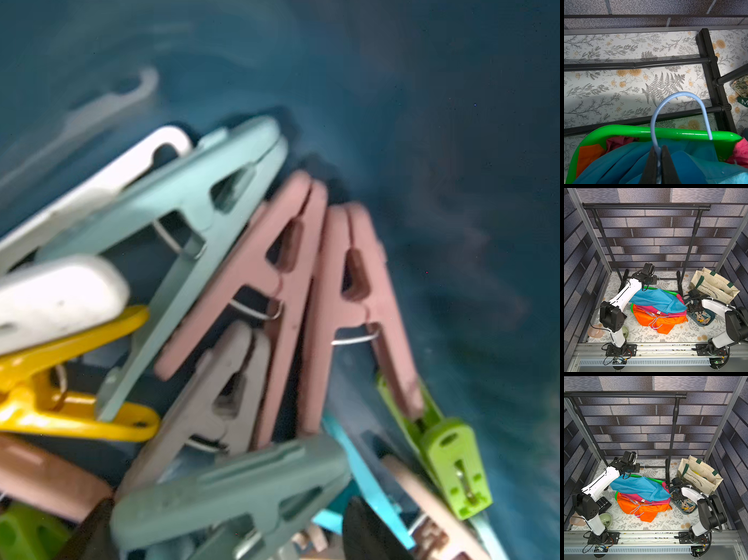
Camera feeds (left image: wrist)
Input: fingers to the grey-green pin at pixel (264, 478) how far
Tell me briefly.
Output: The grey-green pin at pixel (264, 478) lies roughly 0.8 inches from the fingertips.
